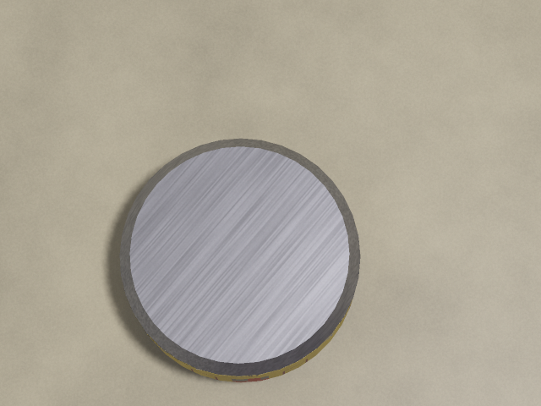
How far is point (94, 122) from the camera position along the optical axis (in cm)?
56.6

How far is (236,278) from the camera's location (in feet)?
1.701

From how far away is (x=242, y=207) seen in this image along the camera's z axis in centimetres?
52.3

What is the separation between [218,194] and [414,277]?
0.083 m

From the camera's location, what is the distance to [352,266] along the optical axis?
520 mm

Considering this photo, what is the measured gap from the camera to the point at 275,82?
0.569m

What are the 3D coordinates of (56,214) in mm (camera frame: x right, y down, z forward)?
(-81, 4, 559)

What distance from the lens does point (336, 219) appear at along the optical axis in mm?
522

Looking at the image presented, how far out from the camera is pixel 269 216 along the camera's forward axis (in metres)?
0.523

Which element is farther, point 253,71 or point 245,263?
point 253,71

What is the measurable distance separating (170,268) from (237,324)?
31 millimetres

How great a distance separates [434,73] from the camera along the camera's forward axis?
0.569 m

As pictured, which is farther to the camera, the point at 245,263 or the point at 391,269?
the point at 391,269

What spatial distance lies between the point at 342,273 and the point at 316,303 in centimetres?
1.4

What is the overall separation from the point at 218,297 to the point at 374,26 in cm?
12.9

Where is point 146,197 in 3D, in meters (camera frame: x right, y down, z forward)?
(-0.044, -0.002, 0.525)

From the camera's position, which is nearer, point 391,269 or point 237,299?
point 237,299

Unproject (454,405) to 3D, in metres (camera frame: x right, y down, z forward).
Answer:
(0.067, 0.074, 0.544)

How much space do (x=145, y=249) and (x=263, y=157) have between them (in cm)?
5.3

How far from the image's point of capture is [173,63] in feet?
1.873

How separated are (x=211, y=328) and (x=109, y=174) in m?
0.083
